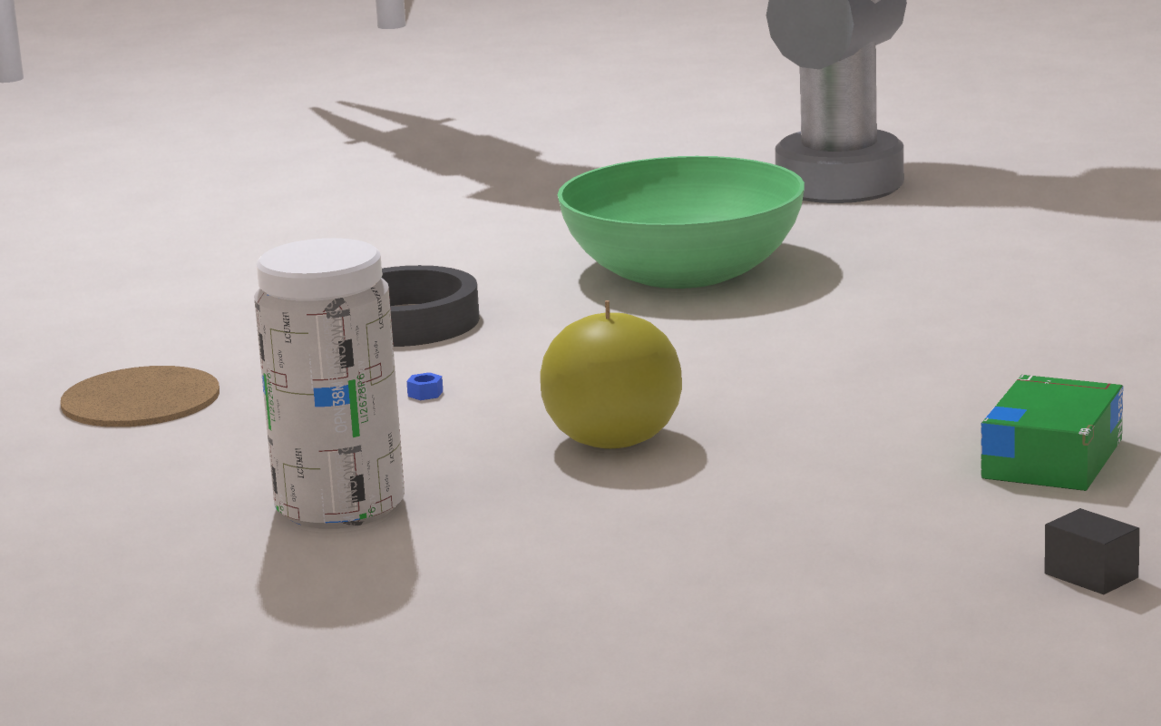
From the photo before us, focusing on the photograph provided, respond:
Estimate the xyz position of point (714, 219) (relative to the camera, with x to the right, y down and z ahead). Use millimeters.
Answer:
(94, -101, 1840)

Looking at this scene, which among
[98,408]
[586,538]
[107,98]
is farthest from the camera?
[107,98]

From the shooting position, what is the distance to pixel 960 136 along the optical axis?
2088 millimetres

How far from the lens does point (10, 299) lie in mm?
1809

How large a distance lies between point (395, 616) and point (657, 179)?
0.629 meters

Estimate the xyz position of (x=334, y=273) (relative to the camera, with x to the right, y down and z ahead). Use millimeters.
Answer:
(-127, -46, 1353)

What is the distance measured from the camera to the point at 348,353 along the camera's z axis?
1.365 metres

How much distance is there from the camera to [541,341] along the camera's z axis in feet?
5.483

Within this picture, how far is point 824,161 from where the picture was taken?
6.294 ft

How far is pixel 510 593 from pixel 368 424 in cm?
13.4

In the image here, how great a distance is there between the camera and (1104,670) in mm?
1201

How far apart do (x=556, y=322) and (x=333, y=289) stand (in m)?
0.368

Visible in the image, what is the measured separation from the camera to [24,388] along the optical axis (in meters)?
1.636

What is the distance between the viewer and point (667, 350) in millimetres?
1469

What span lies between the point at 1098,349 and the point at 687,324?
26.3cm

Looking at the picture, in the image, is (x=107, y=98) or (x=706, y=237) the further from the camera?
(x=107, y=98)

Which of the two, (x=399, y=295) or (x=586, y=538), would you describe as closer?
(x=586, y=538)
